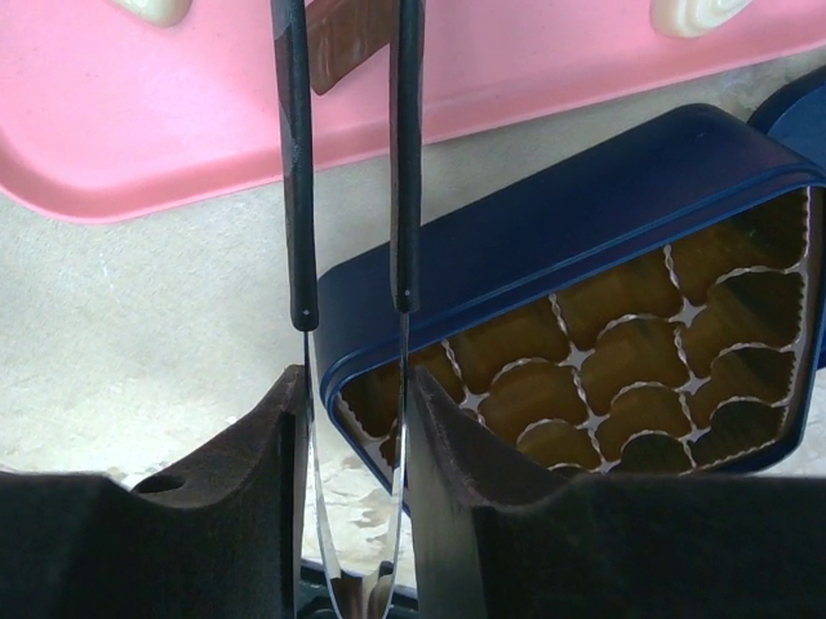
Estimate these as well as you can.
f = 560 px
Left/right direction to push the pink tray near (105, 110) to the navy tin near (584, 222): right.
Sliding the pink tray near (105, 110) over to the navy tin near (584, 222) would move it in the image in this vertical direction: down.
